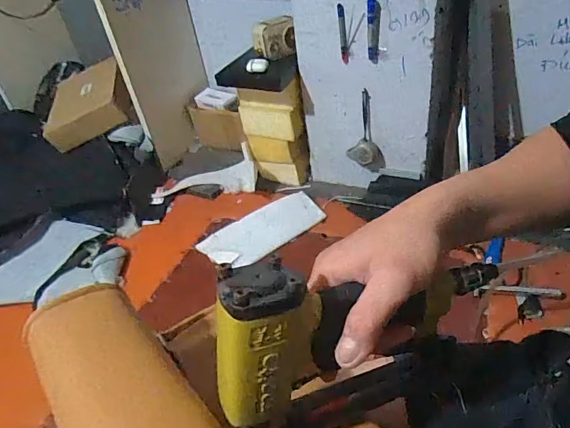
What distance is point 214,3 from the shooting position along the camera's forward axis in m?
1.192

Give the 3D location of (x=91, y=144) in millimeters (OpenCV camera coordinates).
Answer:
(-496, -191, 1257)

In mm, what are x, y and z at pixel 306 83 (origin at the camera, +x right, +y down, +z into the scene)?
(54, -315, 1031)

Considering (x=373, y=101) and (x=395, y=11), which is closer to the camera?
(x=395, y=11)

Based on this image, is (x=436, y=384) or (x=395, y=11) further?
(x=395, y=11)

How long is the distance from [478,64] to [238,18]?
0.674m

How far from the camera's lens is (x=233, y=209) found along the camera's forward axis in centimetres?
117.9

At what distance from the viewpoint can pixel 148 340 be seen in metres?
0.328

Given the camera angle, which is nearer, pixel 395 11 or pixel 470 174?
pixel 470 174

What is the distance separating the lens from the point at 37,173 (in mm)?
1219

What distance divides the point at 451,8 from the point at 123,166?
0.925 meters

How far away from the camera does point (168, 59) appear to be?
1.335 m

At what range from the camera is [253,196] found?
1.195 metres

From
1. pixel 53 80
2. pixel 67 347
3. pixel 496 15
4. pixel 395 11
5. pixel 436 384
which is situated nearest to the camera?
pixel 67 347

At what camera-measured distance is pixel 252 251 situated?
104.3cm

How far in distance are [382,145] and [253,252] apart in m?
0.403

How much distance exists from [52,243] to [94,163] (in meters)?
0.223

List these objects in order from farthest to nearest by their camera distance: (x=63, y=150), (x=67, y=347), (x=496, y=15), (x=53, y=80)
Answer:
(x=53, y=80) → (x=63, y=150) → (x=496, y=15) → (x=67, y=347)

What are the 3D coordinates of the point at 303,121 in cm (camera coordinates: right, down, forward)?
(5.0, -23.4, 108.5)

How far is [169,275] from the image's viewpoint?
108.6 cm

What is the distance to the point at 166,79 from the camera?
1409 mm

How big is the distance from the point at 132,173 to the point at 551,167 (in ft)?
3.564

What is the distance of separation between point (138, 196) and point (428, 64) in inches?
31.84
